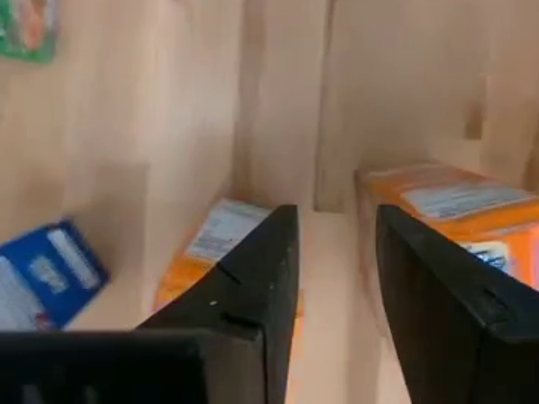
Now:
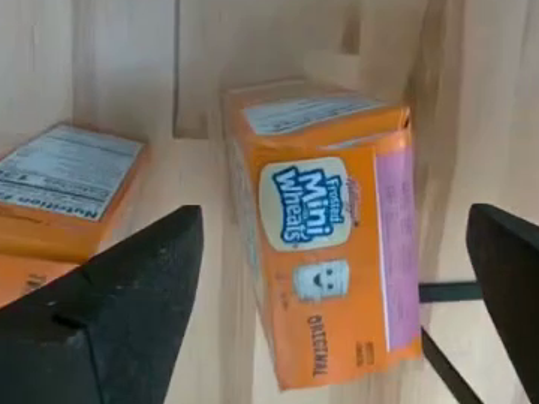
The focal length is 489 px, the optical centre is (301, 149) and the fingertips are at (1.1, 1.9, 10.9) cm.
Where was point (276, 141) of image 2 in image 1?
[445, 226]
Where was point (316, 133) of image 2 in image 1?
[480, 220]
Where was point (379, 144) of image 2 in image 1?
[535, 231]
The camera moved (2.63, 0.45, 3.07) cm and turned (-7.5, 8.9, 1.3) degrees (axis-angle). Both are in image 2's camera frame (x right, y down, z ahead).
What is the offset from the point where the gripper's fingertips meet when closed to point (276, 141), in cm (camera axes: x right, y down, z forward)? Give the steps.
In image 1: (445, 226)
Lens distortion: small
With the camera's turn undone = (445, 226) rotated by (7.5, -8.9, -1.3) degrees = (365, 158)
Disparity in x = 365 - 276 = 89 px
Pixels from centre = 365 - 301 = 64 px
Depth = (focal length × move right - pixels from centre × move ahead) / disparity = (489 × 2.63 - 64 × 3.07) / 89 = (1286.07 - 196.48) / 89 = 1089.59 / 89 = 12.2 cm
Right of the camera = (x - centre x) × depth / focal length = (276 - 301) × 12.2 / 489 = -0.6 cm
Down from the camera = (y - centre y) × depth / focal length = (141 - 149) × 12.2 / 489 = -0.2 cm
From the fingertips = (right, down, depth) - fingertips = (-0.6, -0.2, 12.2) - (1.1, 1.9, 10.9) = (-1.7, -2.1, 1.3) cm
Between the fingers? no
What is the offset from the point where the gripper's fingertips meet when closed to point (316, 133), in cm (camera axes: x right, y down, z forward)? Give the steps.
In image 1: (480, 220)
Lens distortion: small
With the camera's turn undone = (480, 220) rotated by (7.5, -8.9, -1.3) degrees = (397, 151)
Disparity in x = 397 - 316 = 81 px
Pixels from centre = 397 - 301 = 96 px
Depth = (focal length × move right - pixels from centre × move ahead) / disparity = (489 × 2.63 - 96 × 3.07) / 81 = (1286.07 - 294.72) / 81 = 991.35 / 81 = 12.2 cm
Right of the camera = (x - centre x) × depth / focal length = (316 - 301) × 12.2 / 489 = 0.4 cm
Down from the camera = (y - centre y) × depth / focal length = (133 - 149) × 12.2 / 489 = -0.4 cm
From the fingertips = (right, down, depth) - fingertips = (0.4, -0.4, 12.2) - (1.1, 1.9, 10.9) = (-0.7, -2.3, 1.3) cm
Between the fingers? no
